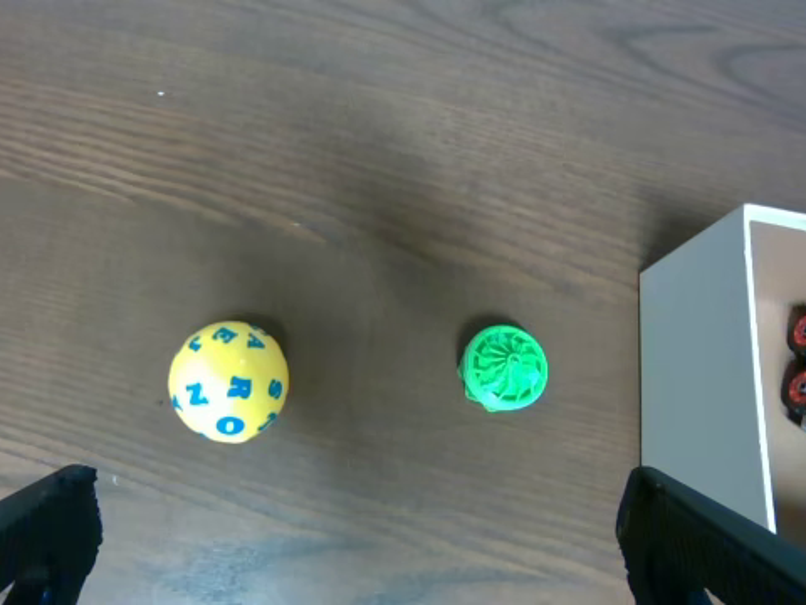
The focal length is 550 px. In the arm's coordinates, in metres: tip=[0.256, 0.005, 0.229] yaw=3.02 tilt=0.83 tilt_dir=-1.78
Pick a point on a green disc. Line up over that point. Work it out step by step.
Green disc: at (502, 367)
Spot straight below the gripper: (311, 508)
Offset right in the image ≈ 0.111 m
Offset up in the image ≈ 0.079 m
Image right, in the arm's axes = (cos(yaw), sin(yaw)) = (cos(3.02), sin(3.02)) = (-0.993, 0.121)
Image up, in the arm's axes = (-sin(yaw), cos(yaw)) = (-0.121, -0.993)
Move = offset right * image right + offset up * image up = 0.111 * (-0.993, 0.121) + 0.079 * (-0.121, -0.993) = (-0.120, -0.065) m
Target = tip + move = (0.256, 0.005) + (-0.120, -0.065) = (0.136, -0.060) m
Length of the move = sqrt((-0.120)^2 + (-0.065)^2) = 0.136 m
Lined up before moving (within 0.02 m)? 0.136 >= 0.02, so no
